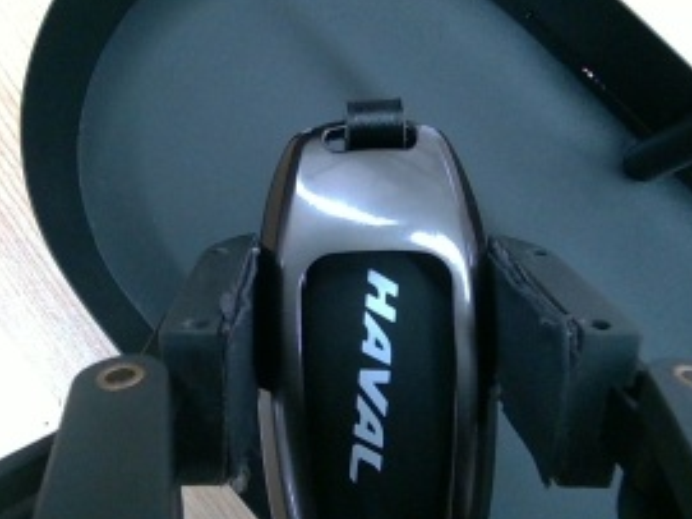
the glossy black car key fob located at [386, 325] distance from lens: 82 millimetres
the black oval tray located at [208, 57] distance to camera: 175 millimetres
pixel [368, 428] or pixel [279, 103] in front: pixel [368, 428]
pixel [118, 267] distance to camera: 169 millimetres
measured depth of pixel [312, 364]: 82 millimetres
